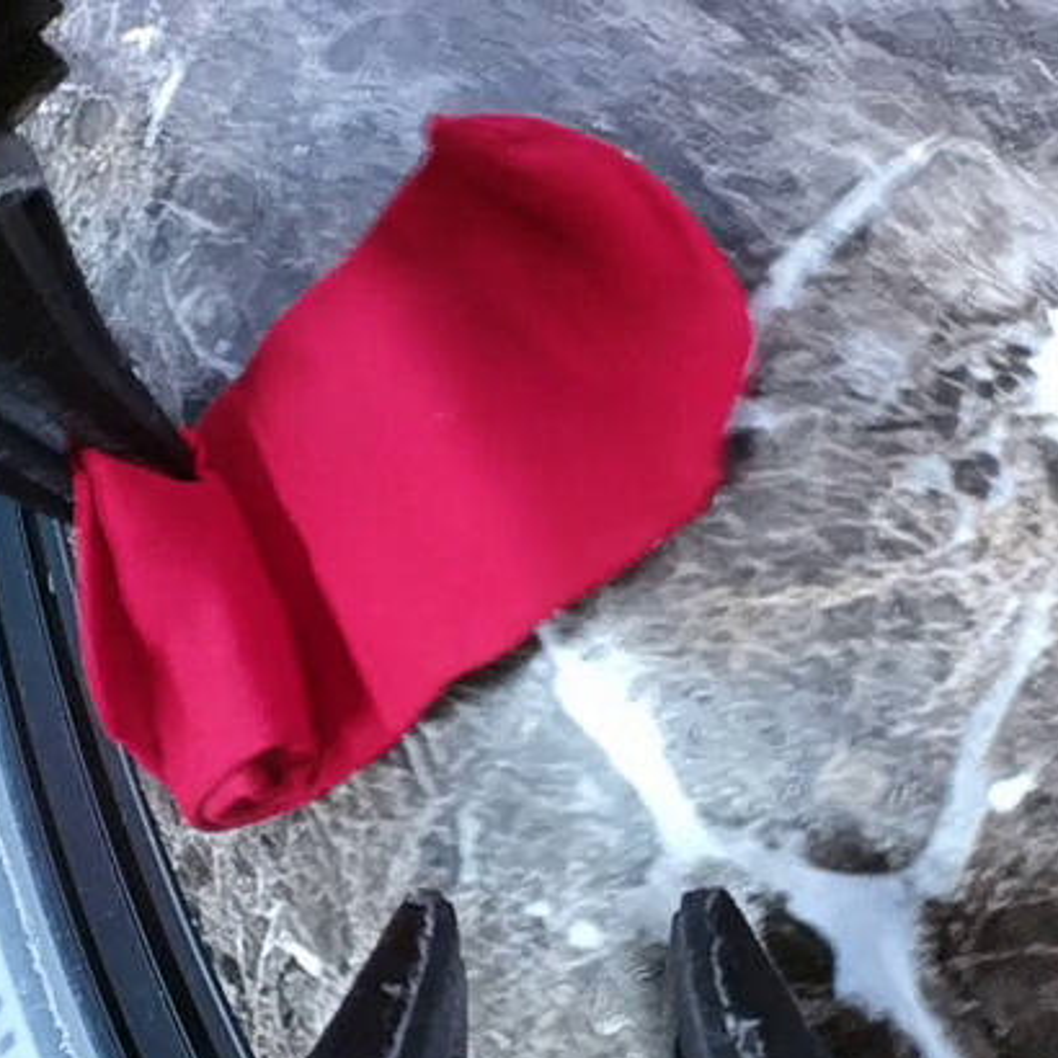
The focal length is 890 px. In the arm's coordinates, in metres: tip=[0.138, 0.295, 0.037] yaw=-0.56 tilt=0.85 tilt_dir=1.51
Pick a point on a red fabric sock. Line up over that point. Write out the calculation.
Red fabric sock: pixel (476, 424)
Spot straight below the gripper: (687, 883)
Error right in the picture ≈ -0.028 m
Error up in the picture ≈ 0.062 m
Picture right, in the arm's axes = (cos(yaw), sin(yaw)) = (cos(-0.56), sin(-0.56)) = (0.847, -0.531)
Picture up, in the arm's axes = (-sin(yaw), cos(yaw)) = (0.531, 0.847)
Move = error right × picture right + error up × picture up = -0.028 × (0.847, -0.531) + 0.062 × (0.531, 0.847) = (0.009, 0.067) m
Target = tip + move = (0.138, 0.295) + (0.009, 0.067) = (0.147, 0.362) m
Distance to move = √(0.009² + 0.067²) = 0.068 m
Already lined up (within 0.02 m)? 0.068 ≥ 0.02, so no
